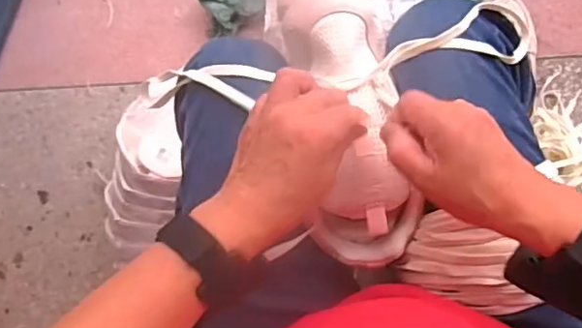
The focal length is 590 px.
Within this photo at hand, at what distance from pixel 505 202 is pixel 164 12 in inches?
29.94

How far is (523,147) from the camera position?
472mm

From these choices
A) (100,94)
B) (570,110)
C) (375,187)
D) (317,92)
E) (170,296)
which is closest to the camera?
(170,296)

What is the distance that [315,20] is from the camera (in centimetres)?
46.7

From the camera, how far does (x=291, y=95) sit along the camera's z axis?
0.412m

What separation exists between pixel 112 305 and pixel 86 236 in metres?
0.682

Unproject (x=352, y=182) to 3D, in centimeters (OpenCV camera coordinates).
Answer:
(4.9, 1.4, 46.4)

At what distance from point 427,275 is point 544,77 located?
559 millimetres

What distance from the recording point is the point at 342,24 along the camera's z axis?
465 millimetres

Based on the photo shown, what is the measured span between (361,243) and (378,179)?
0.237 feet

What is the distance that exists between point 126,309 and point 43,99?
2.478ft

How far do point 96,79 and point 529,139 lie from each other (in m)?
0.745

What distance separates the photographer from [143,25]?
3.226ft

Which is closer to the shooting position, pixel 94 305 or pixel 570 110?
pixel 94 305

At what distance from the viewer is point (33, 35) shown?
101.8 centimetres

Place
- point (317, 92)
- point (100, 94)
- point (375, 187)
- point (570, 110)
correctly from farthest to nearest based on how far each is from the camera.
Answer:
point (100, 94) > point (570, 110) > point (375, 187) > point (317, 92)

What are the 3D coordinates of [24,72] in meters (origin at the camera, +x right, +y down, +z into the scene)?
(-0.447, -0.157, 1.022)

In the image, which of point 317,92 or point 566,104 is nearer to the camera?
point 317,92

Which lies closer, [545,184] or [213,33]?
[545,184]

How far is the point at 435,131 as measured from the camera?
366 millimetres

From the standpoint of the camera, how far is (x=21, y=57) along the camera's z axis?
1022mm

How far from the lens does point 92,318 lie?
35.0 cm

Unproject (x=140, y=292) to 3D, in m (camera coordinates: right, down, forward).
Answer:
(-0.085, 0.073, 0.353)
